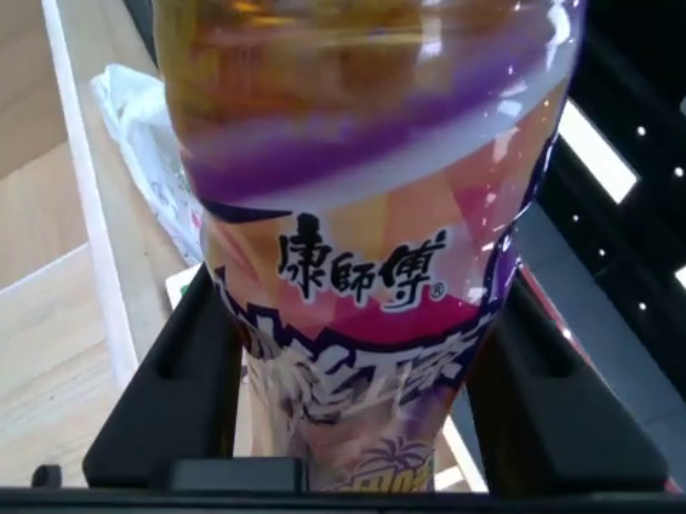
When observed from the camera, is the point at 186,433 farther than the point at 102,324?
No

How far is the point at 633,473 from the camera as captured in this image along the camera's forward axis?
6.7 centimetres

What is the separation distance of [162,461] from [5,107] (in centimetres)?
128.4

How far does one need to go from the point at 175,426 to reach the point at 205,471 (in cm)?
1.2

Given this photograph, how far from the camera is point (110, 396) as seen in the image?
12.26 inches

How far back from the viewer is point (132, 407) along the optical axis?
0.072 metres

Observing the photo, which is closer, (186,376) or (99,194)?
(186,376)

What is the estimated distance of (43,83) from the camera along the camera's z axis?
40.46 inches

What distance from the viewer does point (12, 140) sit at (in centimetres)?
109.6

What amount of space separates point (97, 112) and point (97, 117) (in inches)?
0.47

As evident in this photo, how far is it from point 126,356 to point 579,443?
1.043ft

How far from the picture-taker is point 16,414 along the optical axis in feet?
1.082

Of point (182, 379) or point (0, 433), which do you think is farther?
point (0, 433)

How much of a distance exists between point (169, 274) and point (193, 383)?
15.52 inches

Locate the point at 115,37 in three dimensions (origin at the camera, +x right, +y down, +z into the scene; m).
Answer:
(-0.350, -0.337, 0.694)

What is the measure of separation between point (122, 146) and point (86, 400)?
26.4 centimetres

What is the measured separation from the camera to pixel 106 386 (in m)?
0.314

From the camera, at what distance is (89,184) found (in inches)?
15.59

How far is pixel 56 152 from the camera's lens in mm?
1193

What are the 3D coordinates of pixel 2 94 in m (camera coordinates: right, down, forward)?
(-0.773, -0.368, 1.009)

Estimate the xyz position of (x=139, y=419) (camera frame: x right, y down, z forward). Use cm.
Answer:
(-3.2, 2.5, 7.1)
